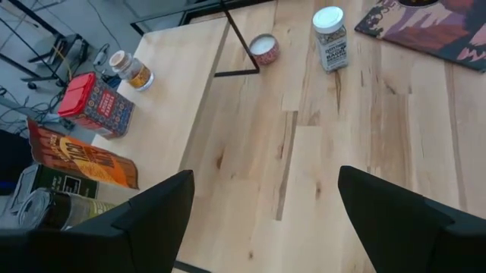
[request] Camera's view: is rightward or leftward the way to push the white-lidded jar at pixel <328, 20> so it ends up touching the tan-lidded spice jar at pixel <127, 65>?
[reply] leftward
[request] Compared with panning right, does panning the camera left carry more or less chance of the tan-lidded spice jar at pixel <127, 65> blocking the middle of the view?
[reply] more
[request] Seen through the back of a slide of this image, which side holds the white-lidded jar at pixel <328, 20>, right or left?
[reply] left
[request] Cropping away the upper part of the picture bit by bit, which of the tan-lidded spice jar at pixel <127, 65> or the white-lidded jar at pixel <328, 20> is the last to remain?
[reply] the tan-lidded spice jar
